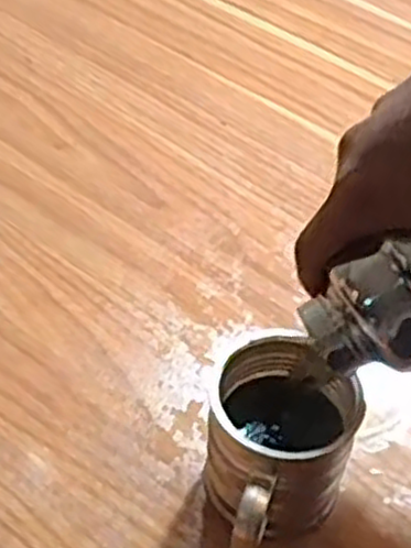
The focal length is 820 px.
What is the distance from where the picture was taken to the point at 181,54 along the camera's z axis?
0.73 m

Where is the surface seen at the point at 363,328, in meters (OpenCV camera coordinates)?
(0.069, 0.024, 0.356)

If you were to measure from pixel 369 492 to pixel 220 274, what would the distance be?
0.595ft

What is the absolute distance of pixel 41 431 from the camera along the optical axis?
1.548 feet

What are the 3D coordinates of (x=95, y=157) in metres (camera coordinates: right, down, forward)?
(-0.083, -0.088, 0.633)

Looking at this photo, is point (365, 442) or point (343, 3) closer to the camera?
point (365, 442)

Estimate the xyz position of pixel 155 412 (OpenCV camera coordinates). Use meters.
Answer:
(-0.029, 0.082, 0.484)

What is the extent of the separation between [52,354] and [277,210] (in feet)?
0.65

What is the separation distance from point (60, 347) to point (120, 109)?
0.24 meters

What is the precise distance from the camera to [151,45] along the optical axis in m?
0.73

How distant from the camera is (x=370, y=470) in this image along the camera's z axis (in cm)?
45.9

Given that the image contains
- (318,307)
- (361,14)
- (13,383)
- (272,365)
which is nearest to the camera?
(318,307)

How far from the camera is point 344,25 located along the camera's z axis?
770mm

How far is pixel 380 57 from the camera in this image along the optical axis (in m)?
0.74

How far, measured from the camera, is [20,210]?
59.3 centimetres

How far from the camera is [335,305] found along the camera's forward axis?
367 millimetres

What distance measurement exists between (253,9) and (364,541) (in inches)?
20.59

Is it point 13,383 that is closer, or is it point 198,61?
point 13,383

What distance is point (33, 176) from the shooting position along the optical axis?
61.6cm

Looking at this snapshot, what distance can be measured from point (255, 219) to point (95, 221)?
4.49 inches

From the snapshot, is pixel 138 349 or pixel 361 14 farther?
pixel 361 14

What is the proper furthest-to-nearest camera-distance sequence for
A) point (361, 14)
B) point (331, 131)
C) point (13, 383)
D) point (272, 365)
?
1. point (361, 14)
2. point (331, 131)
3. point (13, 383)
4. point (272, 365)
